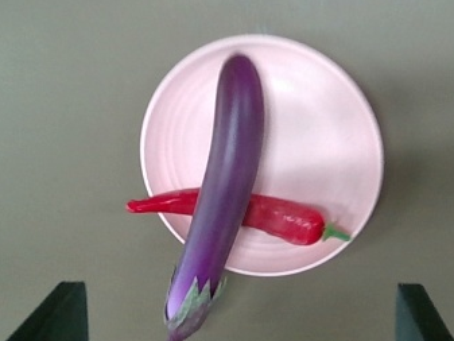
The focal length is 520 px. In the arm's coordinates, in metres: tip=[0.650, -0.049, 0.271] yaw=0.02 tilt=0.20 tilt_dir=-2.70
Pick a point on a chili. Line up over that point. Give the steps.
Chili: at (286, 217)
Going straight down, the gripper lands at: (324, 115)
Gap right in the picture ~ -0.031 m
Gap up in the picture ~ -0.085 m
Picture right, in the arm's axes = (cos(yaw), sin(yaw)) = (cos(0.02), sin(0.02)) = (1.000, 0.020)
Picture up, in the arm's axes = (-sin(yaw), cos(yaw)) = (-0.020, 1.000)
Move = gap right * picture right + gap up * picture up = -0.031 * (1.000, 0.020) + (-0.085) * (-0.020, 1.000) = (-0.029, -0.086) m
Target = tip + move = (0.650, -0.049) + (-0.029, -0.086) = (0.621, -0.135) m
Distance to move = sqrt((-0.029)**2 + (-0.086)**2) = 0.091 m
Lined up to begin with (within 0.02 m)? 0.091 >= 0.02, so no
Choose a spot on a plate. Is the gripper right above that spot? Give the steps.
Plate: at (313, 134)
Going straight down, the gripper lands at: (324, 115)
Gap right in the picture ~ -0.009 m
Gap up in the picture ~ -0.016 m
Picture right, in the arm's axes = (cos(yaw), sin(yaw)) = (cos(0.02), sin(0.02)) = (1.000, 0.020)
Picture up, in the arm's axes = (-sin(yaw), cos(yaw)) = (-0.020, 1.000)
Move = gap right * picture right + gap up * picture up = -0.009 * (1.000, 0.020) + (-0.016) * (-0.020, 1.000) = (-0.009, -0.016) m
Target = tip + move = (0.650, -0.049) + (-0.009, -0.016) = (0.641, -0.065) m
Distance to move = sqrt((-0.009)**2 + (-0.016)**2) = 0.018 m
Lined up (within 0.02 m)? 0.018 < 0.02, so yes
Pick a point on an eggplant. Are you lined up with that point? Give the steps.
Eggplant: at (225, 174)
Going straight down, the gripper lands at: (324, 115)
Gap right in the picture ~ -0.080 m
Gap up in the picture ~ -0.046 m
Picture right, in the arm's axes = (cos(yaw), sin(yaw)) = (cos(0.02), sin(0.02)) = (1.000, 0.020)
Picture up, in the arm's axes = (-sin(yaw), cos(yaw)) = (-0.020, 1.000)
Move = gap right * picture right + gap up * picture up = -0.080 * (1.000, 0.020) + (-0.046) * (-0.020, 1.000) = (-0.079, -0.048) m
Target = tip + move = (0.650, -0.049) + (-0.079, -0.048) = (0.571, -0.097) m
Distance to move = sqrt((-0.079)**2 + (-0.048)**2) = 0.092 m
Lined up (within 0.02 m)? 0.092 >= 0.02, so no
